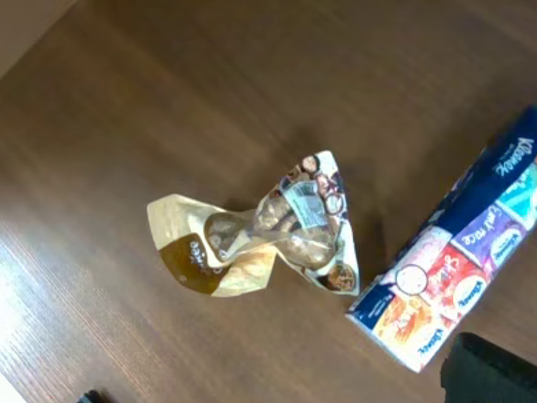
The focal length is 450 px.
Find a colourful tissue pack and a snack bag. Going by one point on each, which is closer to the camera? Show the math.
Colourful tissue pack: at (409, 308), depth ~ 39.2 cm
Snack bag: at (217, 245), depth ~ 43.7 cm
Depths: 39.2 < 43.7
Closer to the camera: colourful tissue pack
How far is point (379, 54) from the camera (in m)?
0.51
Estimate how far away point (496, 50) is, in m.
0.49
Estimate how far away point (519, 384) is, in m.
0.07
